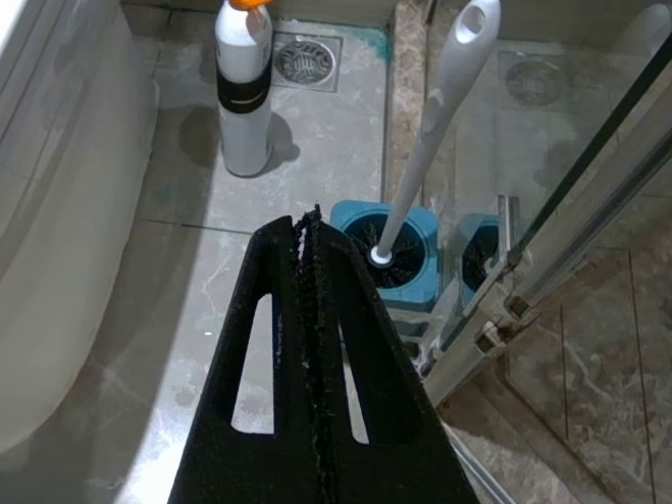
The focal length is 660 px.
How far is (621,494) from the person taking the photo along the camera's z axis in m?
0.673

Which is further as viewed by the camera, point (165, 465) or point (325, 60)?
point (325, 60)

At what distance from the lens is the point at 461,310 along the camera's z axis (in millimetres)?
520

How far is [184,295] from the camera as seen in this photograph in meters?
0.732

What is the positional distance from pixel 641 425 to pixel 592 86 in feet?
1.590

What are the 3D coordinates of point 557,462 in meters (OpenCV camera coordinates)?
(0.214, 0.208, 0.678)

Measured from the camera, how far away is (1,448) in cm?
63.0

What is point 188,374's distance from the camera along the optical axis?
694 mm

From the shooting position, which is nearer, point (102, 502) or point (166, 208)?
point (102, 502)

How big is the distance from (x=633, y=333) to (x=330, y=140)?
16.22 inches

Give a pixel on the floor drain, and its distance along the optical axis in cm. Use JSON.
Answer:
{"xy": [303, 60], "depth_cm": 90.4}

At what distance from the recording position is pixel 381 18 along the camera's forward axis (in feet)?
3.040

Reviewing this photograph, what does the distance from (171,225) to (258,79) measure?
0.210 m

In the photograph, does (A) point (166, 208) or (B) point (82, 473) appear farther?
(A) point (166, 208)

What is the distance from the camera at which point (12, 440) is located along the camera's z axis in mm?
631

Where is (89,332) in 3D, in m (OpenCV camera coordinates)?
(-0.275, 0.088, 0.693)

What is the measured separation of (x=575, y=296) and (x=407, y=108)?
29.2 centimetres

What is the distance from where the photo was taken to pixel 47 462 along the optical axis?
0.637 meters

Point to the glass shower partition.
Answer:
(649,128)
